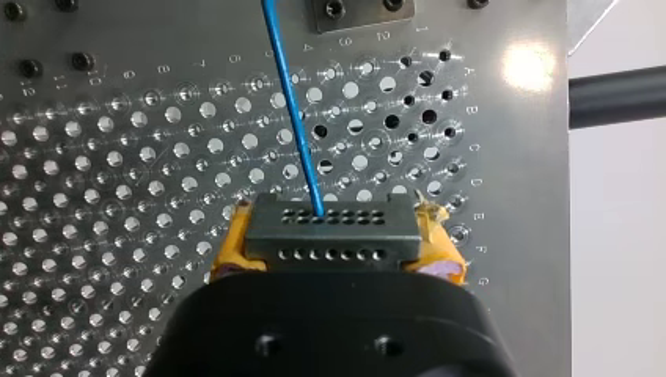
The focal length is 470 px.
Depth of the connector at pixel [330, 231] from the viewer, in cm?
The depth is 11.4 cm.
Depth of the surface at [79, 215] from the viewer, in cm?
The depth is 28.6 cm.
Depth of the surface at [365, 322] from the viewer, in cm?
The depth is 7.7 cm.
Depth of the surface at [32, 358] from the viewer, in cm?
The depth is 31.3 cm.
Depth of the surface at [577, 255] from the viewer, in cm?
The depth is 30.7 cm.
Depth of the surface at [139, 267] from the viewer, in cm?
The depth is 29.1 cm.
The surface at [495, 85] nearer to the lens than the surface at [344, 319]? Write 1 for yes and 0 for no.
0
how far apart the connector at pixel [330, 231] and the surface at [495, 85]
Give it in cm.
approx 17.4 cm
